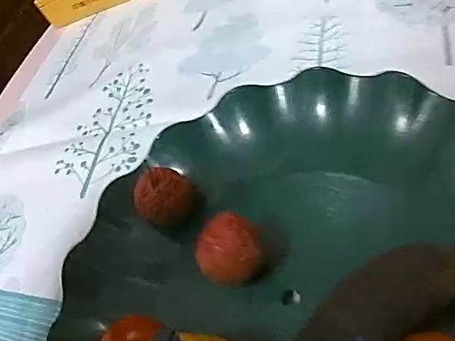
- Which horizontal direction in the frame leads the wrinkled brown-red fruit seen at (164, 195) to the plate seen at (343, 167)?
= right
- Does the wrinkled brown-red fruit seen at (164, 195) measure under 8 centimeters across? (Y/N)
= Y
